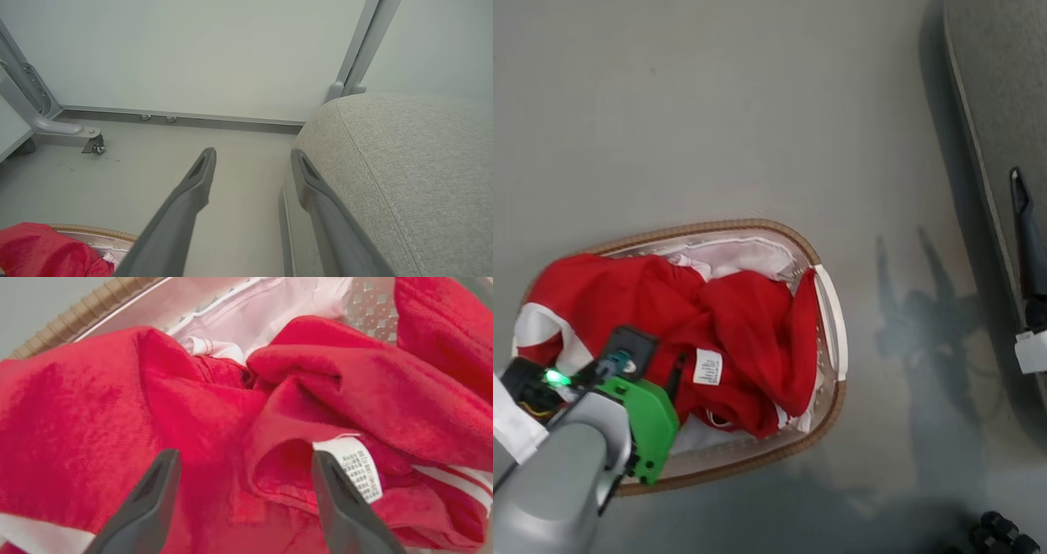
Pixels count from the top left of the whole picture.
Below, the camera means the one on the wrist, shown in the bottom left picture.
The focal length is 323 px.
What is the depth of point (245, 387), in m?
0.204
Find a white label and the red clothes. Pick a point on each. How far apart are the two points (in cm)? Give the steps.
White label: at (360, 464), depth ≈ 13.8 cm
Red clothes: at (77, 425), depth ≈ 13.1 cm
Offset across the image ≈ 11.9 cm
Depth offset = 13.8 - 13.1 = 0.7 cm
Total distance = √(offset across the image² + depth offset²) = √(11.9² + 0.7²) = 11.9 cm
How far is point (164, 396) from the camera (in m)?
0.164
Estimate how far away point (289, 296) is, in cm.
23.0
